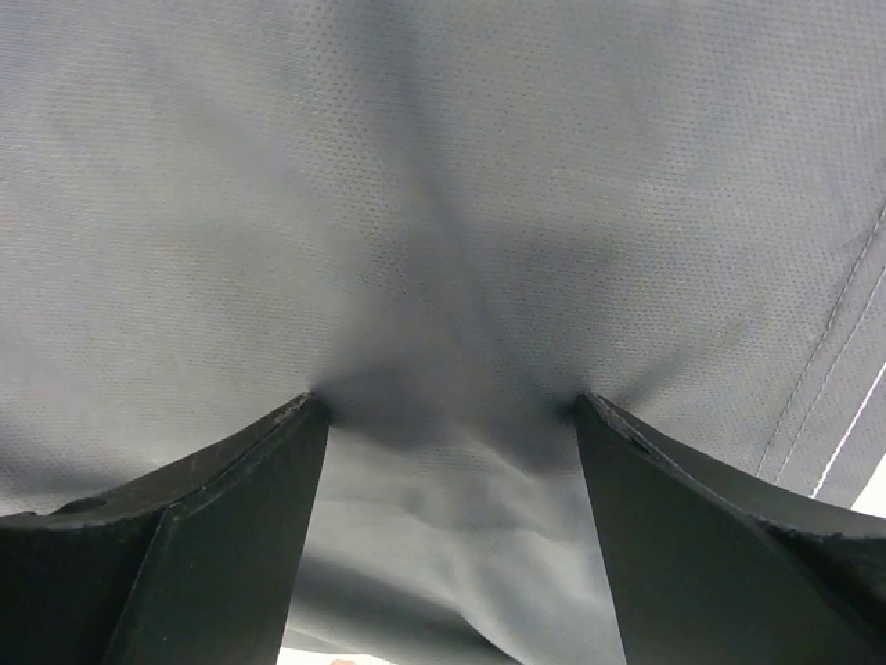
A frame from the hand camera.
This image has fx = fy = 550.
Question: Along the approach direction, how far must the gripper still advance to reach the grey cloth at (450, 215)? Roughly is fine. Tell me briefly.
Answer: Approximately 2 cm.

